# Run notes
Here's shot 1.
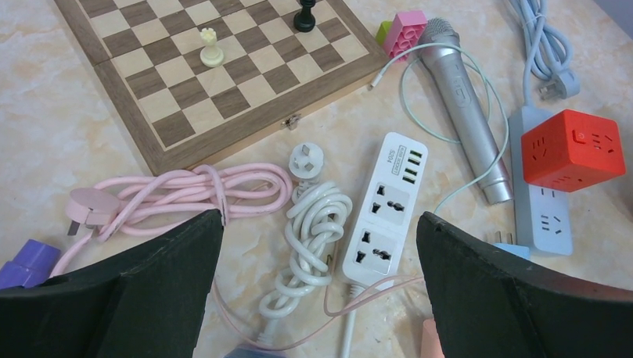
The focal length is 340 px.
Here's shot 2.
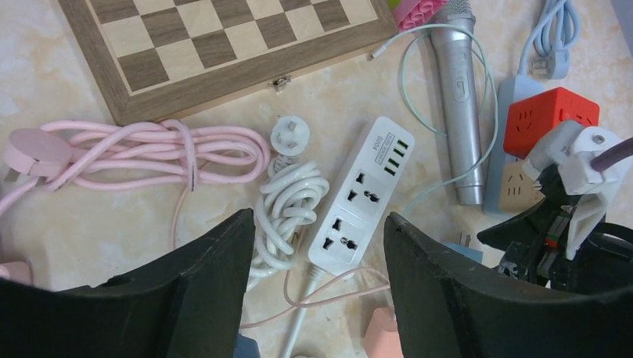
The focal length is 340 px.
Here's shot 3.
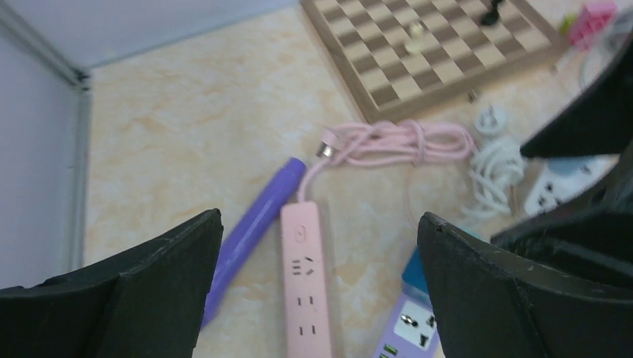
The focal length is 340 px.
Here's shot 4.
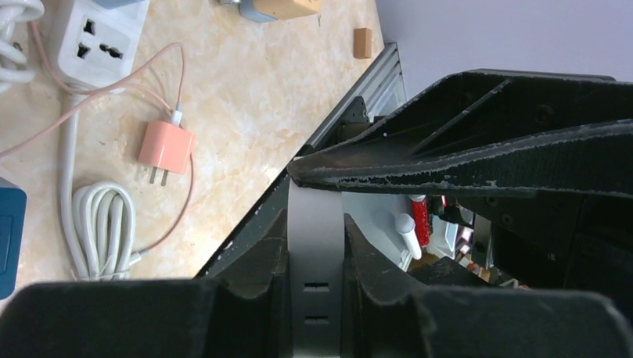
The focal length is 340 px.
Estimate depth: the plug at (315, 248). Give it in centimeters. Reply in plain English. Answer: About 10.1 centimetres.
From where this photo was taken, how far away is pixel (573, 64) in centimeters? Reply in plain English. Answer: 62.8 centimetres.
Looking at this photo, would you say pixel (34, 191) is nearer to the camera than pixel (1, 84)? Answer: no
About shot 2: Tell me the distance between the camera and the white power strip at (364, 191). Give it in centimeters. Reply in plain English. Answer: It's 31.9 centimetres away.
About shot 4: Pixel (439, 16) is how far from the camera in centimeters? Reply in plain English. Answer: Somewhere near 68.6 centimetres.
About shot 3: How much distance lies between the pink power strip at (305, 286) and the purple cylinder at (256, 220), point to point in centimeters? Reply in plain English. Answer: Straight line: 9.4 centimetres.
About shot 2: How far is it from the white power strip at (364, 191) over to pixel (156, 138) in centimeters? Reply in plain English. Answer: Approximately 18.5 centimetres.
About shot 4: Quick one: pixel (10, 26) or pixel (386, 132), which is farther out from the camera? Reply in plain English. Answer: pixel (10, 26)
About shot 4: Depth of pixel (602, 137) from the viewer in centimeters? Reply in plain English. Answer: Its depth is about 7.7 centimetres.
